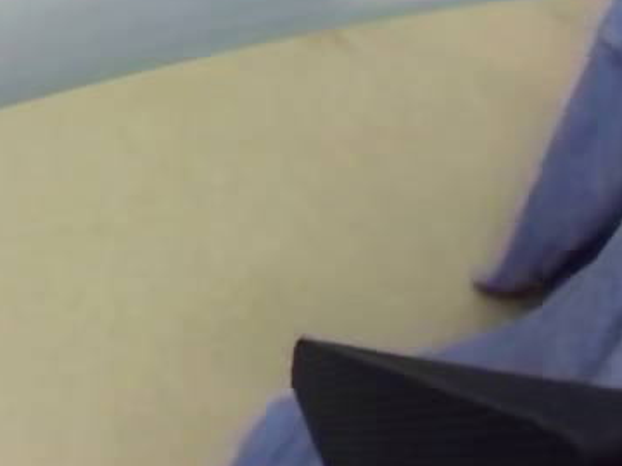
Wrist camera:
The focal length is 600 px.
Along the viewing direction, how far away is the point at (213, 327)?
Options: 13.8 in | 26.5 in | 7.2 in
13.8 in
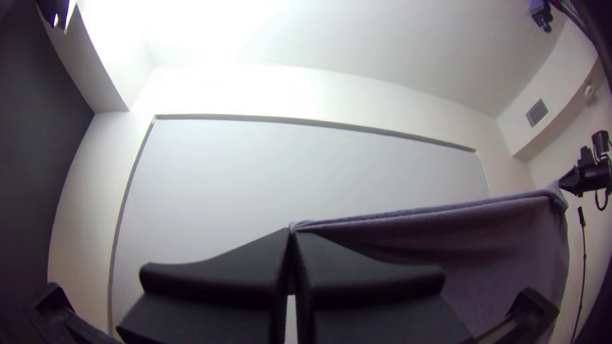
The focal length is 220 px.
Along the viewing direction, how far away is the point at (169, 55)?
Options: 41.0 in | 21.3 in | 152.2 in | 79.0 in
41.0 in
